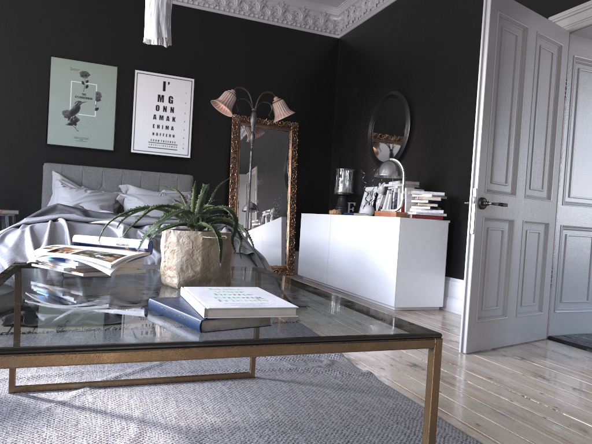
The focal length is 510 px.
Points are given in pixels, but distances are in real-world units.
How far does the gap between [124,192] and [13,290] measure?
5.15m

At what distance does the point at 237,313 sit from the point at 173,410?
1.17 meters

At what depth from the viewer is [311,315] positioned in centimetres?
136

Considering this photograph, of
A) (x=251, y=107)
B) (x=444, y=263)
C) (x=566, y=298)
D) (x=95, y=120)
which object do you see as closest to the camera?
(x=566, y=298)

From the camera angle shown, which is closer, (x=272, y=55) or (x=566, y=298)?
(x=566, y=298)

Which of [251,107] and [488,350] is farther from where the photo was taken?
[251,107]

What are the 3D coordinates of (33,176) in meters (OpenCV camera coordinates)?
(-3.18, -0.68, 6.22)

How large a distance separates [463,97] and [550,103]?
1.27 m

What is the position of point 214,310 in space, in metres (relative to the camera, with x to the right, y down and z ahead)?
(-0.18, 0.17, 1.12)

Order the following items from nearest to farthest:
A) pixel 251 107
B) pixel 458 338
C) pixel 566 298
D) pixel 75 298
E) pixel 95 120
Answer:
pixel 75 298, pixel 458 338, pixel 566 298, pixel 95 120, pixel 251 107

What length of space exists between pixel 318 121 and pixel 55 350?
6956 millimetres

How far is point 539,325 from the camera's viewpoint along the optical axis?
12.7 feet

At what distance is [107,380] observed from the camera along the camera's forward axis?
2.40m

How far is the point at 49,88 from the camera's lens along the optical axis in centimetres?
619

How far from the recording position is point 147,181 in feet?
21.5

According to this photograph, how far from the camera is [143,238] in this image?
5.31 feet

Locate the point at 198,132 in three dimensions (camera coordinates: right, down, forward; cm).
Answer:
(-133, -135, 693)

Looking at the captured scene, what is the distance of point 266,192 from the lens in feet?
23.7

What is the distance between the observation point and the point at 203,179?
699cm

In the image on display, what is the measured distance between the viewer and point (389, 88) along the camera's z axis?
6257 mm

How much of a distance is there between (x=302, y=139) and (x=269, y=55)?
1258mm

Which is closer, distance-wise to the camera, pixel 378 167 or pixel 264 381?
pixel 264 381

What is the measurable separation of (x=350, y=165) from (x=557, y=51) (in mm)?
3515
